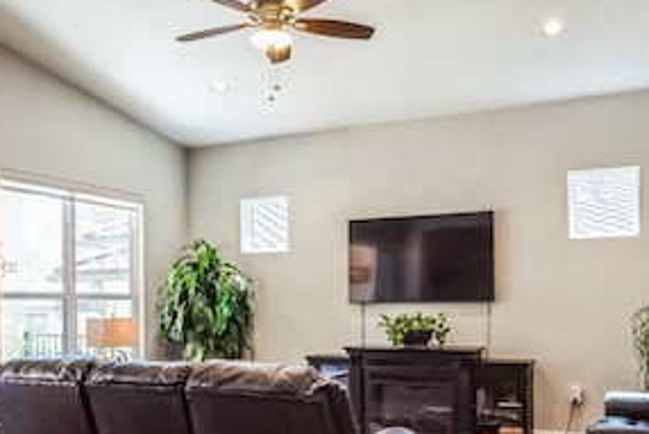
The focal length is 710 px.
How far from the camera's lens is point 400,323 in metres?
6.13

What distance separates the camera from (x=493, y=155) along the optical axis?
20.7 ft

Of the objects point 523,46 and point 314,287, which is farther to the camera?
point 314,287

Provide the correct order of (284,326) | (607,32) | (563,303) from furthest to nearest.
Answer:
1. (284,326)
2. (563,303)
3. (607,32)

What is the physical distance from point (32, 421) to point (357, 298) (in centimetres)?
360

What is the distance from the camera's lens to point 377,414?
20.0ft

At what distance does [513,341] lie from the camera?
609 cm

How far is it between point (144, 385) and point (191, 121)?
413 cm

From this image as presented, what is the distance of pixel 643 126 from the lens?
584 centimetres

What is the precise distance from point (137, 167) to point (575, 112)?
13.2 ft

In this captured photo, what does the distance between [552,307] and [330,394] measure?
3.63 metres

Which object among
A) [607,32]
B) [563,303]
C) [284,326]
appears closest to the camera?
[607,32]

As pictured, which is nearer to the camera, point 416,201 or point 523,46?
point 523,46

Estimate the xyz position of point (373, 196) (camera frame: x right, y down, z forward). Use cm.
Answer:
(46, -17, 679)

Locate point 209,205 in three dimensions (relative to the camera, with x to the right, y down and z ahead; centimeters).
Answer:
(-122, -10, 761)

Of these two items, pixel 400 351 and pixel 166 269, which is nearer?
pixel 400 351

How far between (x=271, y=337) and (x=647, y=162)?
3.78 meters

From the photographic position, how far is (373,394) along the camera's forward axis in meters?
6.12

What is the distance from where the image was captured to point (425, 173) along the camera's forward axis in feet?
21.6

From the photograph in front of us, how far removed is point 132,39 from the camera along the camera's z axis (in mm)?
5400

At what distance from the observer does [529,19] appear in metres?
4.84

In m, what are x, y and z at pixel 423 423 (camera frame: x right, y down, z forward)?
(0.85, 1.78, 5.95)

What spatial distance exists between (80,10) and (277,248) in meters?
3.03
